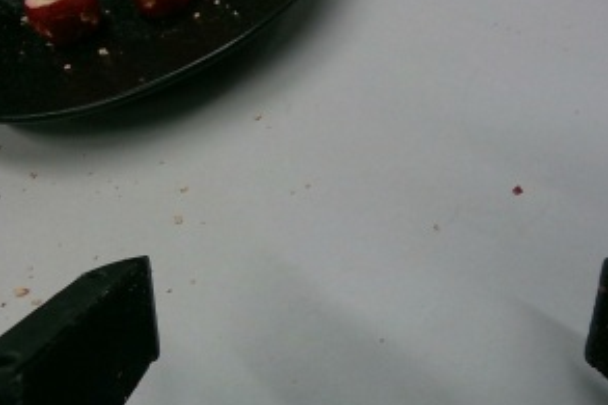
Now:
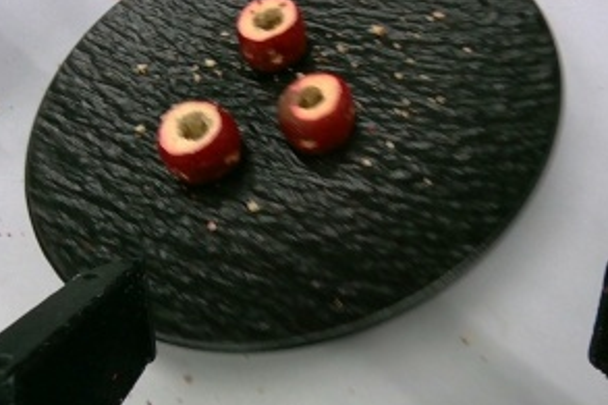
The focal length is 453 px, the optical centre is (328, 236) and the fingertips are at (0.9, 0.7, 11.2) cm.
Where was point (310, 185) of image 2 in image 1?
[151, 35]
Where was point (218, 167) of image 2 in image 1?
[77, 25]
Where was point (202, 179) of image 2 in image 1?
[64, 38]
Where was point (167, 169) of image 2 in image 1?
[33, 27]
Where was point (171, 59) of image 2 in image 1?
out of view
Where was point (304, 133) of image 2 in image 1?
out of view
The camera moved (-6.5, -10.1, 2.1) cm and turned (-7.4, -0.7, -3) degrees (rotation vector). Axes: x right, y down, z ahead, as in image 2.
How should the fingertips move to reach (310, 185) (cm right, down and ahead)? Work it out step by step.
In image 1: (151, 35)
Lens distortion: small
Without the rotation = (151, 35) rotated by (7.4, 0.7, 3) degrees = (158, -48)
Shift in y = -48 - 185 = -233 px
Pixels from centre = -48 - 236 = -284 px
Depth = (focal length × move down - pixels from centre × move ahead) / shift = (453 × (-10.1) - (-284) × 2.1) / (-233) = (-4575.3 - (-596.4)) / (-233) = -3978.9 / (-233) = 17.1 cm
Right of the camera = (x - centre x) × depth / focal length = (310 - 328) × 17.1 / 453 = -0.7 cm
Down from the camera = (y - centre y) × depth / focal length = (185 - 236) × 17.1 / 453 = -1.9 cm
From the fingertips = (right, down, depth) - fingertips = (-0.7, -1.9, 17.1) - (0.9, 0.7, 11.2) = (-1.6, -2.6, 5.9) cm
Between the fingers? no
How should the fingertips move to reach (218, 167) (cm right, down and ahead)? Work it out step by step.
In image 1: (77, 25)
Lens distortion: small
Without the rotation = (77, 25) rotated by (7.4, 0.7, 3) degrees = (79, -63)
Shift in y = -63 - 167 = -230 px
Pixels from centre = -63 - 236 = -299 px
Depth = (focal length × move down - pixels from centre × move ahead) / shift = (453 × (-10.1) - (-299) × 2.1) / (-230) = (-4575.3 - (-627.9)) / (-230) = -3947.4 / (-230) = 17.2 cm
Right of the camera = (x - centre x) × depth / focal length = (218 - 328) × 17.2 / 453 = -4.2 cm
Down from the camera = (y - centre y) × depth / focal length = (167 - 236) × 17.2 / 453 = -2.6 cm
From the fingertips = (right, down, depth) - fingertips = (-4.2, -2.6, 17.2) - (0.9, 0.7, 11.2) = (-5.1, -3.3, 6.0) cm
Between the fingers? no
